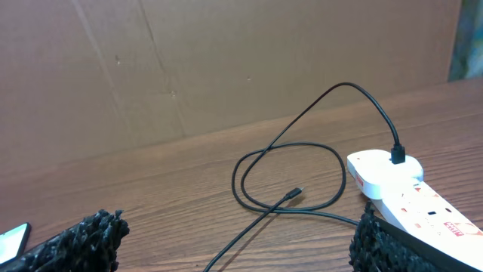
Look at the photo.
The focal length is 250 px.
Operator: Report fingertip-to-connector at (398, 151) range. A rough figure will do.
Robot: 10 inches in a straight line.
